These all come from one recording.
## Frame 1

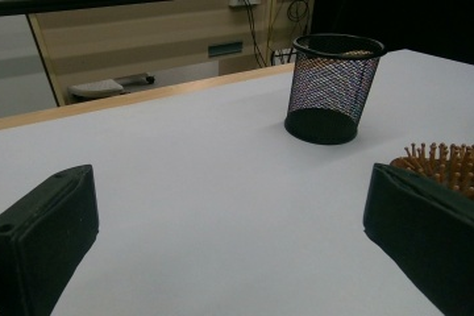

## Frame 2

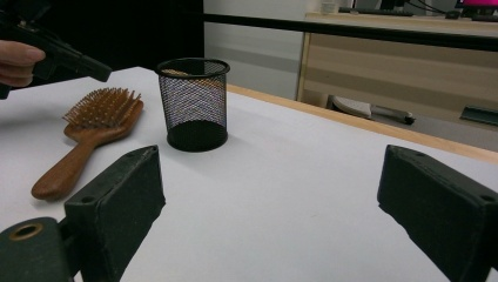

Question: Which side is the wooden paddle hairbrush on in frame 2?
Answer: left

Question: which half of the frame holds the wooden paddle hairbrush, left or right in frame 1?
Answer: right

